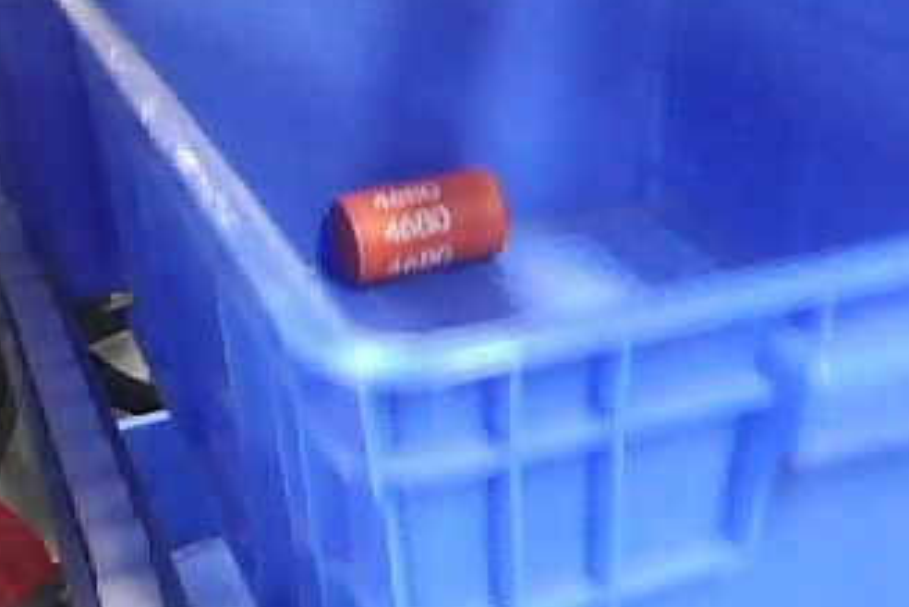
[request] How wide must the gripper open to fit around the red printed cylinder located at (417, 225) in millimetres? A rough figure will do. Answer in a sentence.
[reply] Side to side, the width of the red printed cylinder located at (417, 225) is about 44 millimetres.
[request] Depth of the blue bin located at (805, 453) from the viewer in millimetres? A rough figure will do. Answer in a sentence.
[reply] The distance from the camera to the blue bin located at (805, 453) comes out to 329 millimetres.
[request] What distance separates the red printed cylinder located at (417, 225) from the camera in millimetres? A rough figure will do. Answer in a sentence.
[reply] Along the camera's viewing axis, the red printed cylinder located at (417, 225) is 668 millimetres out.
